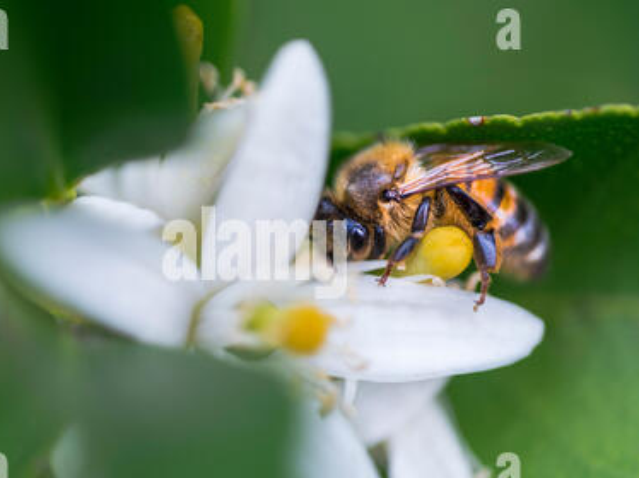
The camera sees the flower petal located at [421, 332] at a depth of 82 mm.
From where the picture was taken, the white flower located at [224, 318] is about 82 mm away.
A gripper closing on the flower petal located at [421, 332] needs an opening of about 5 mm.
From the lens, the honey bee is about 90 mm away.
